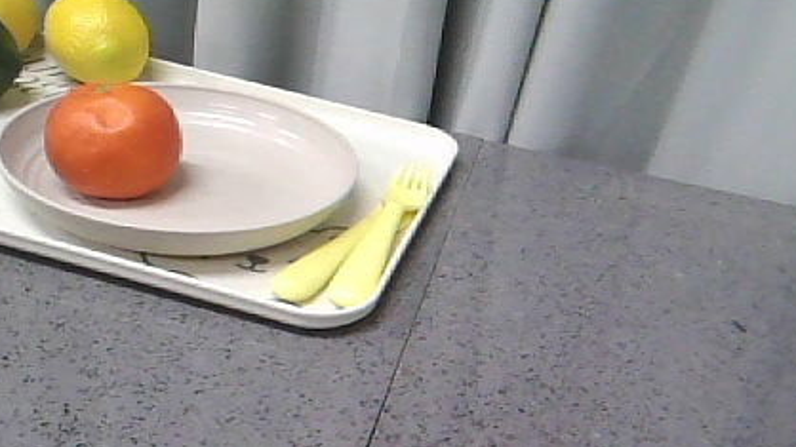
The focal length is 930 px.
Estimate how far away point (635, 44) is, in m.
0.637
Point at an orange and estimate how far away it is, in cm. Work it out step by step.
Pixel: (115, 143)
Endpoints: (44, 141), (181, 141)
Apparent span = 181 - 44 = 137 px
Actual span ~ 7.1 cm
Depth = focal length * actual span / apparent span = 930 * 7.1 / 137 = 48.2 cm
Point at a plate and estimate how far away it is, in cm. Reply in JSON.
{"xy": [267, 172], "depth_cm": 58.9}
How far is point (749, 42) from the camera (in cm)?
61.6
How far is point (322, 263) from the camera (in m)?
0.483
